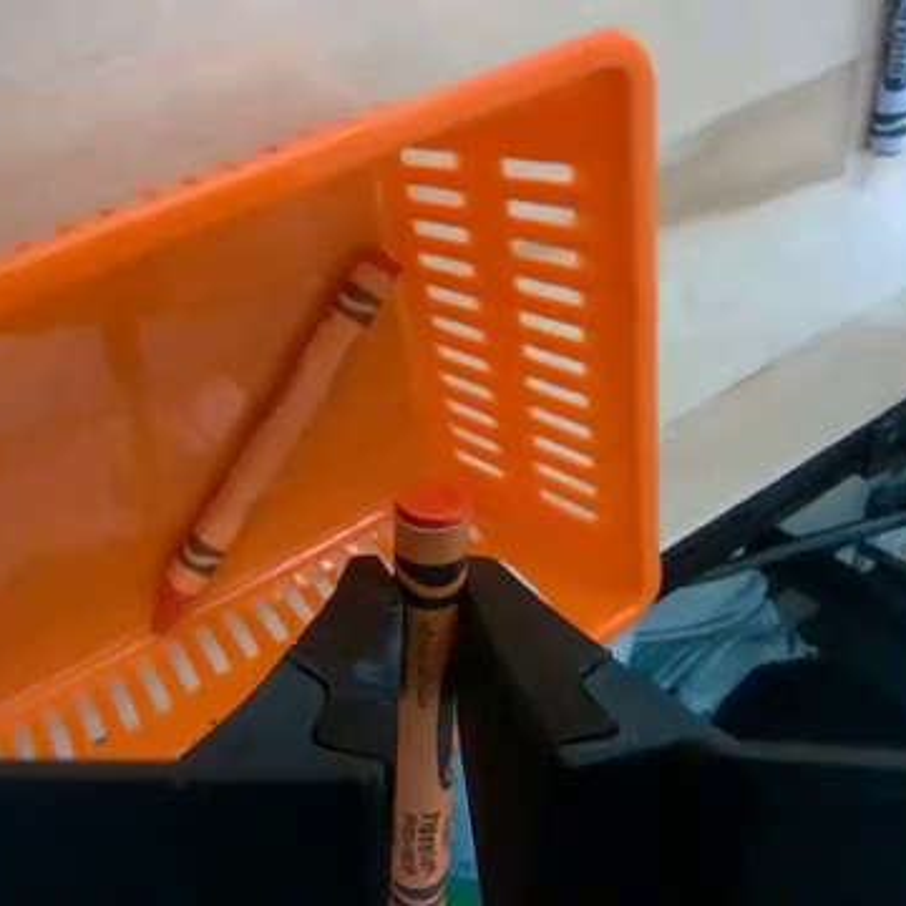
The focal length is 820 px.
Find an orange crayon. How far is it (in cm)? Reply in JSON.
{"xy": [368, 288], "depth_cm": 16.6}
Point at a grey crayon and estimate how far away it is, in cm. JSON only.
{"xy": [904, 104], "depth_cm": 22.0}
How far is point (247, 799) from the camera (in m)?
0.034
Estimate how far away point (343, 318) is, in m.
0.166
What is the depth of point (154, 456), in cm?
16.7
